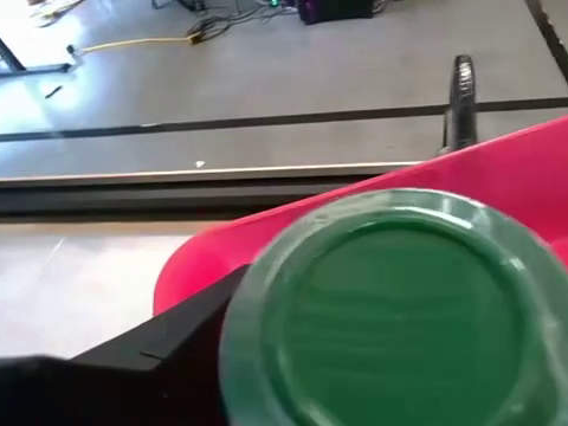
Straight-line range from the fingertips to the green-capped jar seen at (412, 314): 4 cm.
